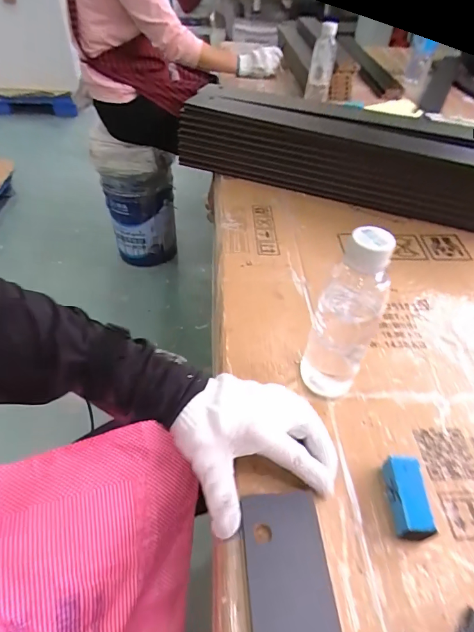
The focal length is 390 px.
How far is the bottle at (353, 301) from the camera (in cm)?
35.3
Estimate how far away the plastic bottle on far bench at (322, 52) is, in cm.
86.5
